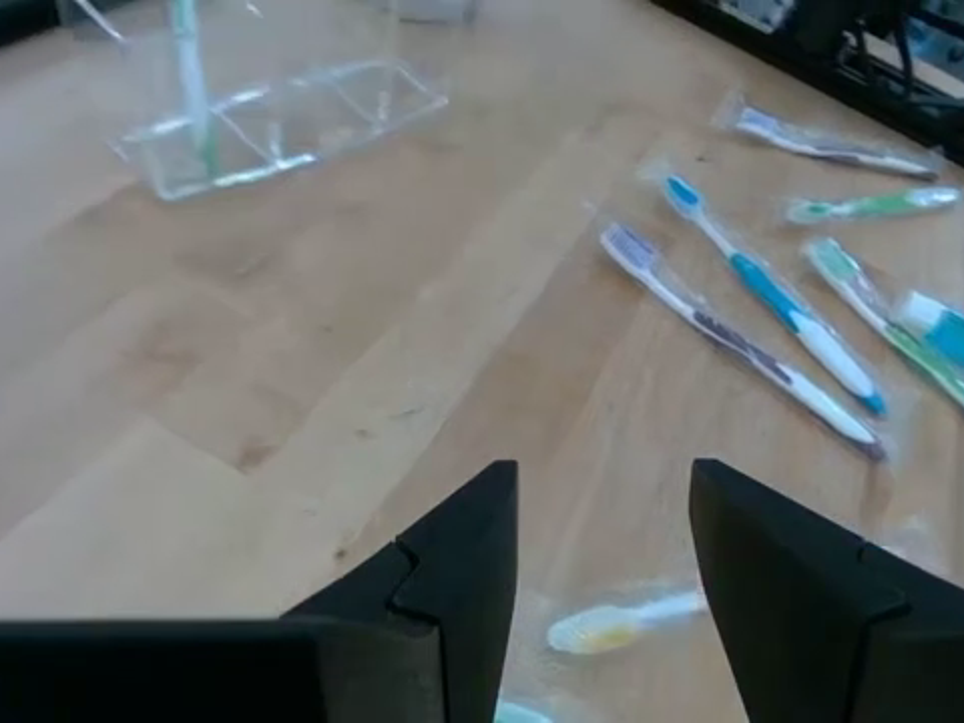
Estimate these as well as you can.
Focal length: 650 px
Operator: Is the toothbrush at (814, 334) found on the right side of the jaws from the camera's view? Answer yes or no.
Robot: Yes
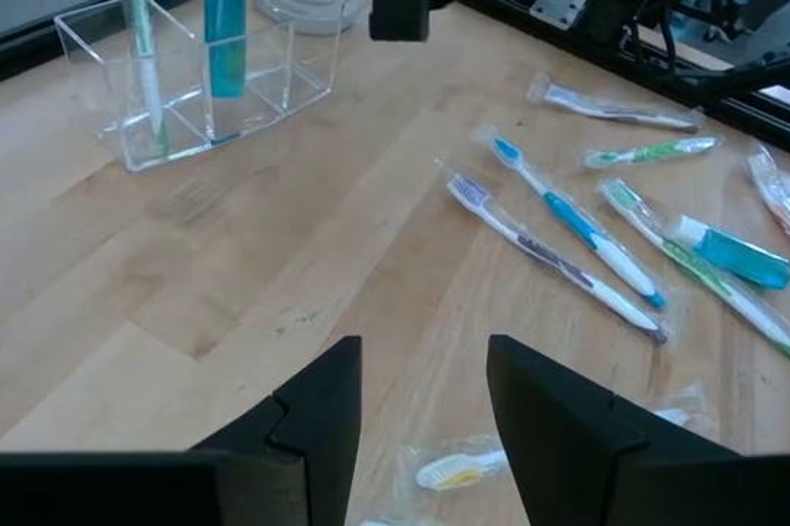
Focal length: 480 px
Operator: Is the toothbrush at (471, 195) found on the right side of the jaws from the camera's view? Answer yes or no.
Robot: Yes
